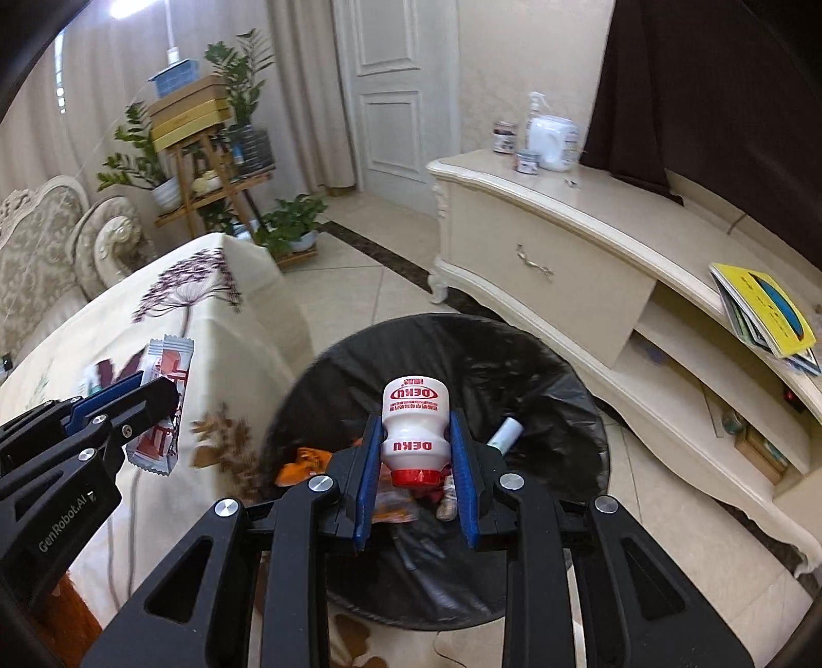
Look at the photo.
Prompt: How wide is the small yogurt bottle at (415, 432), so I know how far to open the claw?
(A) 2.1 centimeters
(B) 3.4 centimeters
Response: A

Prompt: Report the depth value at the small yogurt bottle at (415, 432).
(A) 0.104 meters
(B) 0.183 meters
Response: A

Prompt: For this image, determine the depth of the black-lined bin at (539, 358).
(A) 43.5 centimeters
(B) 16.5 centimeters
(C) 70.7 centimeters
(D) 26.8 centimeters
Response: D

